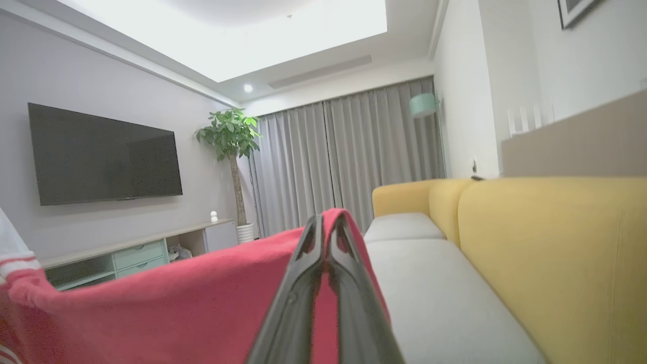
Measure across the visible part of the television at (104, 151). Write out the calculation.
Real size ≈ 70.6 cm
Opposite edges: (102, 117), (108, 199)
Size in pixels = √((108 − 102)² + (199 − 117)²) = 82 px
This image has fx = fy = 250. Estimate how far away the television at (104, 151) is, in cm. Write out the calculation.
Distance = focal length × real size ÷ size in pixels = 250 × 70.6 ÷ 82 = 215.2 cm
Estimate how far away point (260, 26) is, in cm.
253.0
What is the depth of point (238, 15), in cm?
232.3
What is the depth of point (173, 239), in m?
2.65
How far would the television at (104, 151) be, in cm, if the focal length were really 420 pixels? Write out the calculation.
Distance = focal length × real size ÷ size in pixels = 420 × 70.6 ÷ 82 = 361.6 cm
